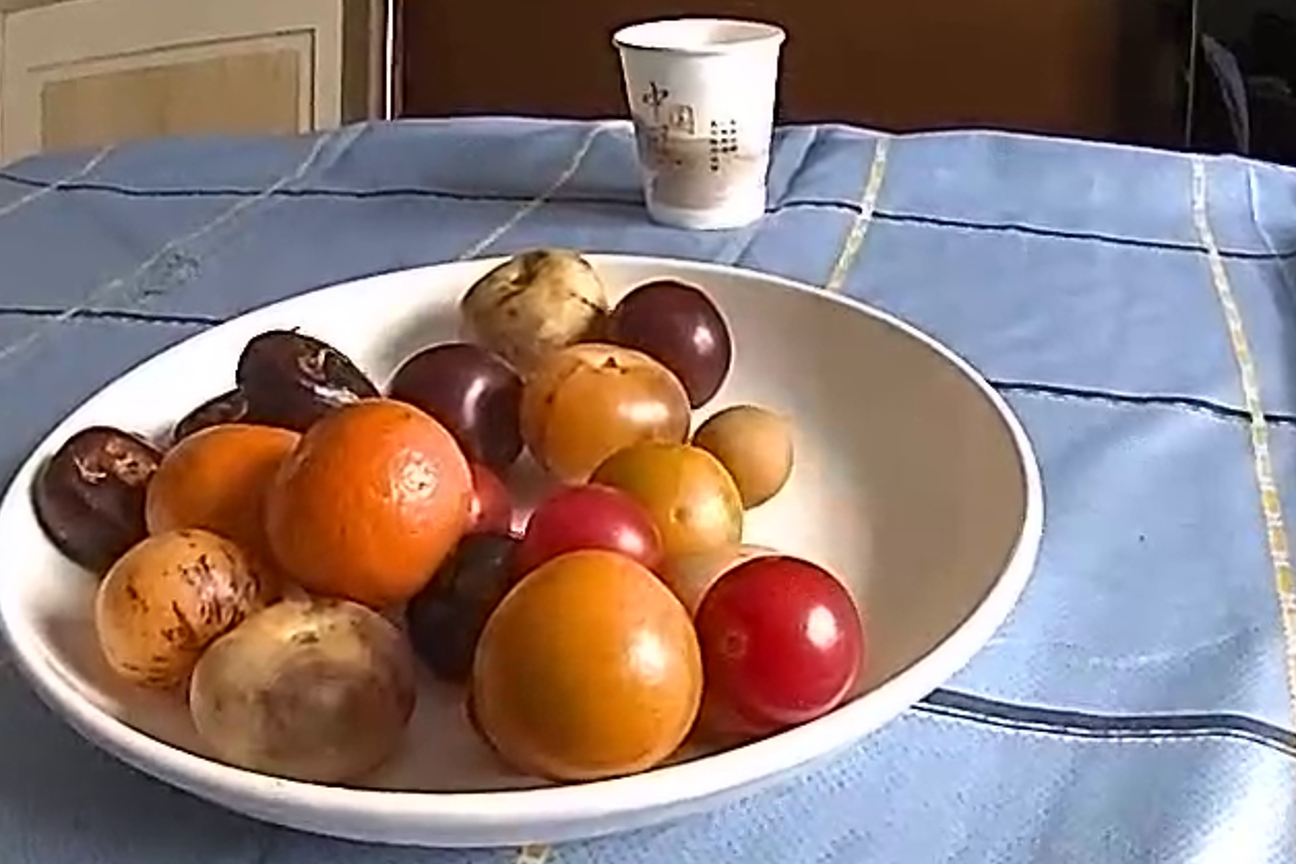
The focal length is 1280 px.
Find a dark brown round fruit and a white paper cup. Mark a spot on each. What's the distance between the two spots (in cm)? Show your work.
Dark brown round fruit: pixel (672, 321), depth ≈ 36.3 cm
White paper cup: pixel (707, 79), depth ≈ 49.7 cm
Difference across the image ≈ 13.7 cm
Depth difference = 49.7 − 36.3 = 13.4 cm
Total distance = √(difference across the image² + depth difference²) = √(13.7² + 13.4²) = 19.2 cm
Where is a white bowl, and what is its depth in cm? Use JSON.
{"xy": [914, 490], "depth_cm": 31.9}
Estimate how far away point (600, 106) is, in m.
1.341
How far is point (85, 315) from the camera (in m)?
0.518
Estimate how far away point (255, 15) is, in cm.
135.4
